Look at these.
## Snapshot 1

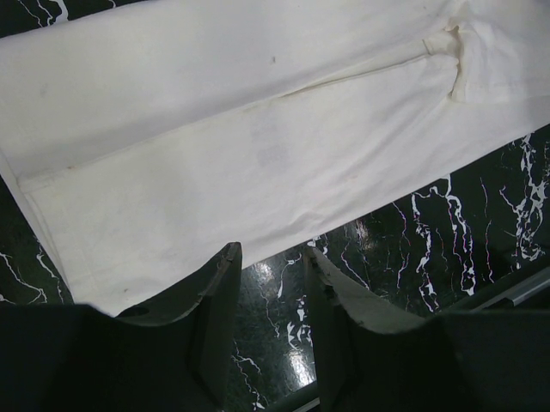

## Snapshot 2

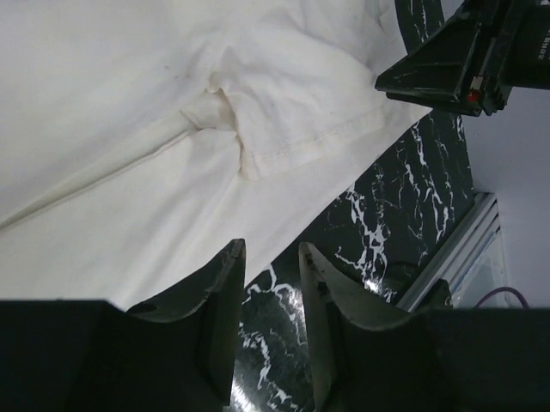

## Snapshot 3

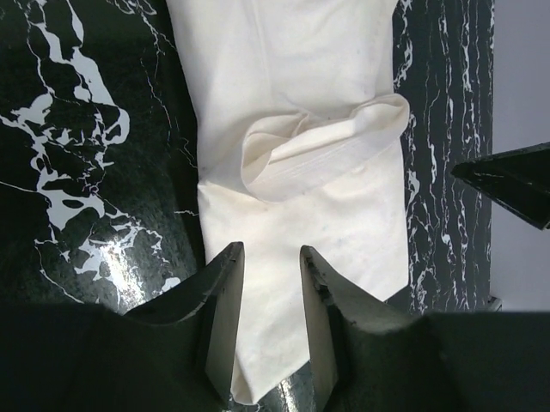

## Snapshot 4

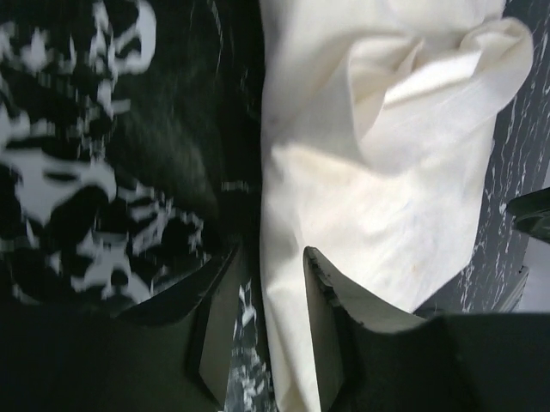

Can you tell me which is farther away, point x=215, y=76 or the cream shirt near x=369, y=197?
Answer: cream shirt near x=369, y=197
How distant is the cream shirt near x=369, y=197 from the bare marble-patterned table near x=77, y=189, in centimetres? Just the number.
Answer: 13.9
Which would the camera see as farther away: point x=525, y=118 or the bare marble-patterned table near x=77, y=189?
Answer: point x=525, y=118
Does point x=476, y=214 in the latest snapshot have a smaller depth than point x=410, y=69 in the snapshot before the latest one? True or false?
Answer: true
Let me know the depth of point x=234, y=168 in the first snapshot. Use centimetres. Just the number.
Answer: 30.0
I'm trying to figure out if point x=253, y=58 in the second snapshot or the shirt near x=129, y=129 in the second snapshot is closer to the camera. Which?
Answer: shirt near x=129, y=129 in the second snapshot
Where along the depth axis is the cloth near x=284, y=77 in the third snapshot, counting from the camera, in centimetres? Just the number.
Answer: 24.6
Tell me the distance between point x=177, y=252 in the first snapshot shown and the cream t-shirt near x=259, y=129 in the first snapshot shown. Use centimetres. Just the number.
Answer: 13.2
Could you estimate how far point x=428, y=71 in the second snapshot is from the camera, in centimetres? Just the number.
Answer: 28.7
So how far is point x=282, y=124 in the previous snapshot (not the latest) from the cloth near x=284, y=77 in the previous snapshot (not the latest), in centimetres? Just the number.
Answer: 3.8
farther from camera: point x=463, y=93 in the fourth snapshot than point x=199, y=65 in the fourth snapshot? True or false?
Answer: true
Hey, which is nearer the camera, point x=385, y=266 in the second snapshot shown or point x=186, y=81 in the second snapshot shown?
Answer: point x=186, y=81 in the second snapshot shown
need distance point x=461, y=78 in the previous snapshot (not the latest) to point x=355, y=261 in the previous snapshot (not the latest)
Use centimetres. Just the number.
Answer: 31.4
